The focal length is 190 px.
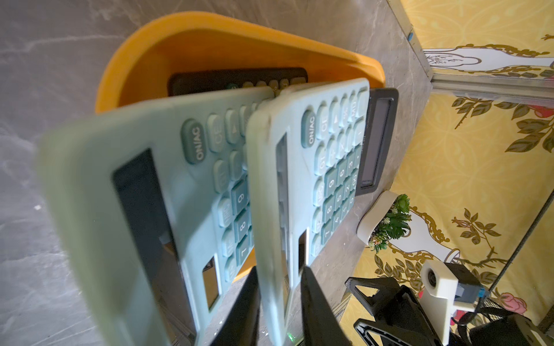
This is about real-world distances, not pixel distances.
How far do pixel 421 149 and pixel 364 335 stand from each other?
55.4 cm

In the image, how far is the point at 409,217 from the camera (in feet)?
1.72

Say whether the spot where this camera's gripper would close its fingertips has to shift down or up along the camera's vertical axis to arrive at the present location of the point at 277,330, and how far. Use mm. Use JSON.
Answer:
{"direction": "down", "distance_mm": 21}

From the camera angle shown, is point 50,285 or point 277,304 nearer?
point 277,304

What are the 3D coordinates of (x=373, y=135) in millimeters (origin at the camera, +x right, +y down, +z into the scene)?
(105, -33, 213)

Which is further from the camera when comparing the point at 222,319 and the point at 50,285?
the point at 222,319

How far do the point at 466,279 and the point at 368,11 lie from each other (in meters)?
0.33

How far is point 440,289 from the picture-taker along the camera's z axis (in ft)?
0.74

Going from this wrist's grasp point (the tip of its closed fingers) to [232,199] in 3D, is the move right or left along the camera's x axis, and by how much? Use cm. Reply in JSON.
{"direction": "left", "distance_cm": 2.7}

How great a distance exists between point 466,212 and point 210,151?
71.2cm

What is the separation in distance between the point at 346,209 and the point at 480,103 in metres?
0.61

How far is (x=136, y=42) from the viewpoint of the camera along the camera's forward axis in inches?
2.78

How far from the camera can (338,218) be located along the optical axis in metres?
0.16

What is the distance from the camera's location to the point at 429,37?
39.1 centimetres

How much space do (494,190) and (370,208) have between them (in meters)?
0.30

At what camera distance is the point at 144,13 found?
116 mm

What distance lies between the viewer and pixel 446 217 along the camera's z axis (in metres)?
0.56

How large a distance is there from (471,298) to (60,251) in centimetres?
39.4

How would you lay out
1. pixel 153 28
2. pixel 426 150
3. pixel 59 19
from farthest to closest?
pixel 426 150, pixel 59 19, pixel 153 28

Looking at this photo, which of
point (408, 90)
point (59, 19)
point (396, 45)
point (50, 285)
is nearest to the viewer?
point (59, 19)

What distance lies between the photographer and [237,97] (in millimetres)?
104

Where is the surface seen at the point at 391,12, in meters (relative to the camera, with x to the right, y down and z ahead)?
(0.167, -0.214, 0.283)

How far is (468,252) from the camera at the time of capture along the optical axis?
525 millimetres

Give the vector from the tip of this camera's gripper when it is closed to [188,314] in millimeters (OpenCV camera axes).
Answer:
(-41, 13, -6)

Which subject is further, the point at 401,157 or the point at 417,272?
the point at 417,272

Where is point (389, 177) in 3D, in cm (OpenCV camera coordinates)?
(31.5, 2.5, 54.7)

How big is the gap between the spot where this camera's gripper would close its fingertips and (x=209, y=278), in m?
0.04
